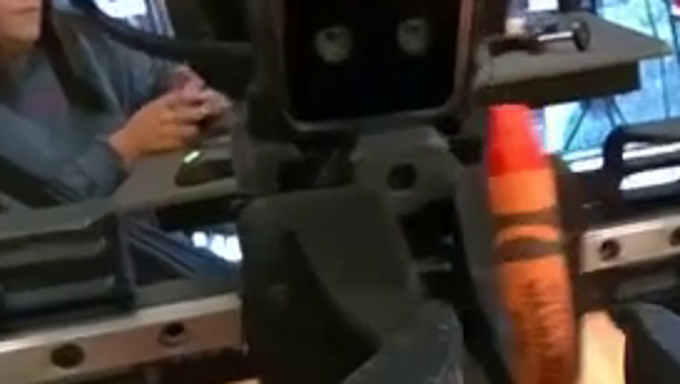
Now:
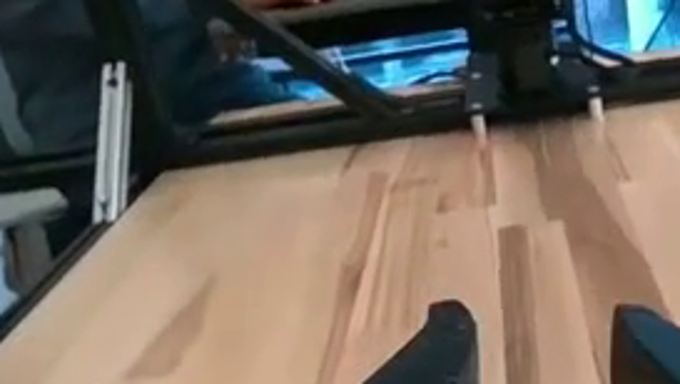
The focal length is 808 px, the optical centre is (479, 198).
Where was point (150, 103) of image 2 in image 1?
hidden
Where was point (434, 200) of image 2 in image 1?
out of view
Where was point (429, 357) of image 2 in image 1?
on the gripper
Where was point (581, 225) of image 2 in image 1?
out of view
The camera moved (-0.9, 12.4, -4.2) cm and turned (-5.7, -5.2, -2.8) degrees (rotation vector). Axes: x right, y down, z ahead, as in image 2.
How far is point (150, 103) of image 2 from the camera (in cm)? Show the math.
Match in image 1: hidden, so can't triangulate
Estimated depth ≈ 74.5 cm
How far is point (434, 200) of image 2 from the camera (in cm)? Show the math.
Match in image 1: out of view, so can't triangulate
Estimated depth ≈ 60.9 cm
